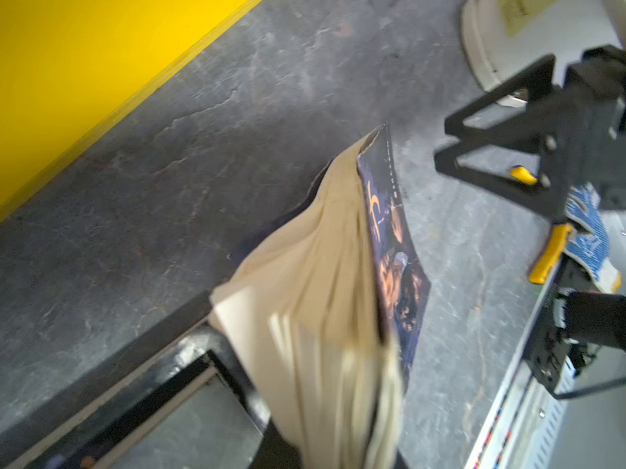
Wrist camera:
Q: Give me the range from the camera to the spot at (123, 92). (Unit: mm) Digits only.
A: 168
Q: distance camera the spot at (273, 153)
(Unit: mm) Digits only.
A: 214
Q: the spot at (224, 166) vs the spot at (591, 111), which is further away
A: spot at (224, 166)
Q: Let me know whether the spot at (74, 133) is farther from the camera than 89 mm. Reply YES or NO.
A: YES
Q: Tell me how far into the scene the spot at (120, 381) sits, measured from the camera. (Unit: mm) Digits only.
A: 162
